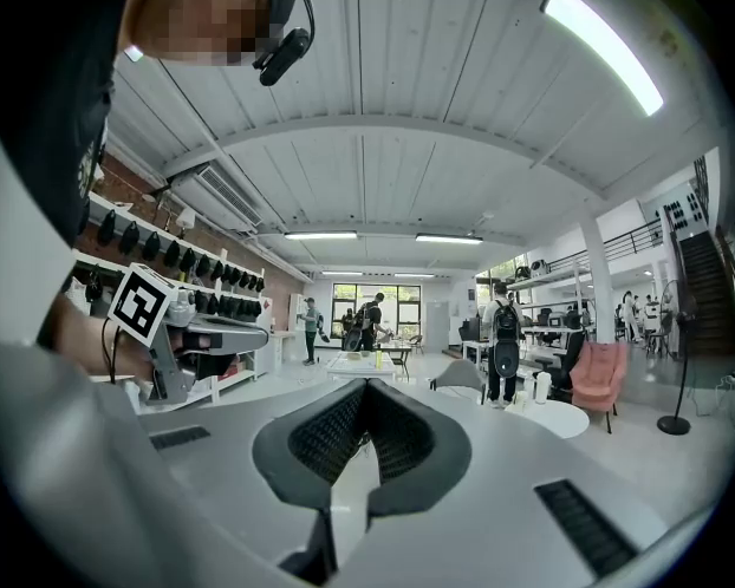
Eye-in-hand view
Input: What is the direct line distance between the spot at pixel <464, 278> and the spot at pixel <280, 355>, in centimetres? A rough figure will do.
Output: About 593 centimetres.
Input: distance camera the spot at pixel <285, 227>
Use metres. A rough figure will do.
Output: I'd say 3.07 metres.
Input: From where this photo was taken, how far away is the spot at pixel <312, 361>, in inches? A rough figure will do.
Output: Maybe 166 inches.
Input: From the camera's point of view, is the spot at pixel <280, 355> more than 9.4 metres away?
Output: No
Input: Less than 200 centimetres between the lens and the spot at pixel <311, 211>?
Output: No
